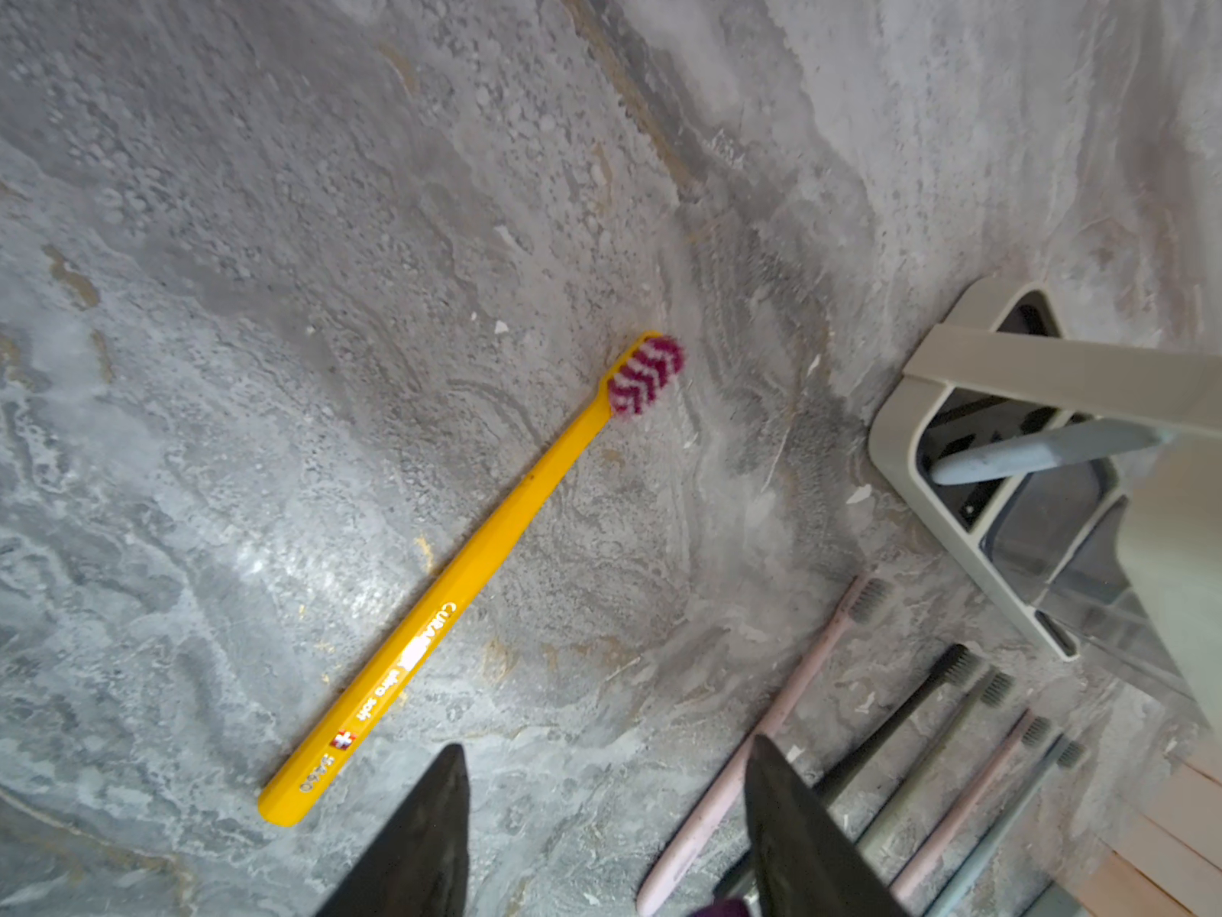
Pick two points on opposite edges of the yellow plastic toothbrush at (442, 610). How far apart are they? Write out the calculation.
Physical size ≈ 17.4 cm
Opposite edges: (266, 820), (672, 338)
Apparent size = √((672 - 266)² + (820 - 338)²) = 630 px
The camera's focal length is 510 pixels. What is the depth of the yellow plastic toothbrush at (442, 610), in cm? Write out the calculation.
Depth = focal length × physical size / apparent size = 510 × 17.4 / 630 = 14.1 cm
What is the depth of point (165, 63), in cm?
10.0
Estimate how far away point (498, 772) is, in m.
0.19
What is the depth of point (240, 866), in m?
0.16
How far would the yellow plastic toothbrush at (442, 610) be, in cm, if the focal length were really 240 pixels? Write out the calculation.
Depth = focal length × physical size / apparent size = 240 × 17.4 / 630 = 6.6 cm
